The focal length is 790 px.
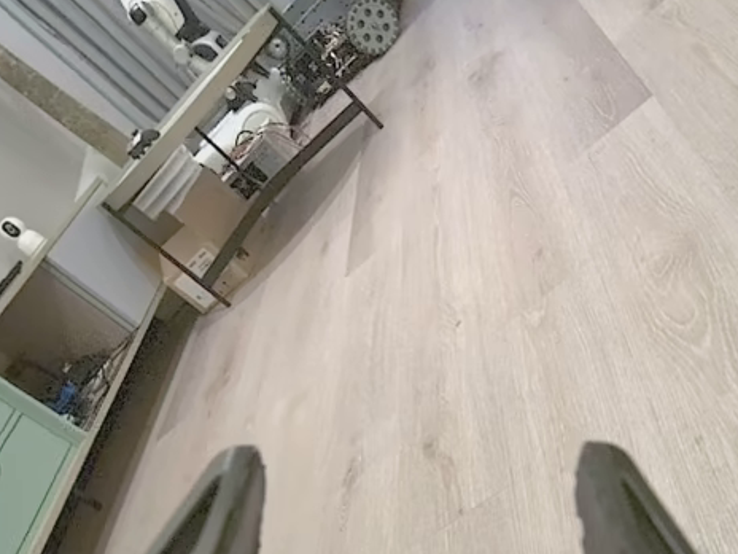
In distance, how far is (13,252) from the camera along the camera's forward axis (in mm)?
2571

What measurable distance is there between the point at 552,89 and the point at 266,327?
0.882 metres

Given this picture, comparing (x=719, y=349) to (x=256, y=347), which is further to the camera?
(x=256, y=347)

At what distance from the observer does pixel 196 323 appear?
2.522 m

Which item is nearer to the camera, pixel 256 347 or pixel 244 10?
pixel 256 347

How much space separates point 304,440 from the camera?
53.86 inches

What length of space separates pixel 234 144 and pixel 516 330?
2.004 meters

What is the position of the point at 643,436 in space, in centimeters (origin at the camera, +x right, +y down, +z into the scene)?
(27.4, 16.1, 77.0)

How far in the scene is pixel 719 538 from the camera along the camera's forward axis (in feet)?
2.069

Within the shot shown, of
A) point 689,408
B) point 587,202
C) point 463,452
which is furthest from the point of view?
point 587,202

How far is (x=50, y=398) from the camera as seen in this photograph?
216.4 centimetres

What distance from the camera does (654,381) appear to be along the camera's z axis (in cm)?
81.5

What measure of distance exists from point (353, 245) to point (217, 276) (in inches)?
23.93

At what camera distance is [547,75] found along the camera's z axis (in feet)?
5.336

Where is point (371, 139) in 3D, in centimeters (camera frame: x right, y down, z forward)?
(1.0, -39.6, 237.9)

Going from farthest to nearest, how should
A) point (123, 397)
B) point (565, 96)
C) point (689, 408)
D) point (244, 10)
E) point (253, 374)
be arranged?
point (244, 10) → point (123, 397) → point (253, 374) → point (565, 96) → point (689, 408)

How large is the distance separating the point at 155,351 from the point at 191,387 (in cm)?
66.7

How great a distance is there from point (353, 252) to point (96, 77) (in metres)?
2.168

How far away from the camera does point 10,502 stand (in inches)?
65.82

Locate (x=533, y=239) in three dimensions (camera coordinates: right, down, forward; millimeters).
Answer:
(254, -54, 1221)

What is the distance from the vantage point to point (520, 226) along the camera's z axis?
4.189 feet

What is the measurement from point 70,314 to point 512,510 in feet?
5.644
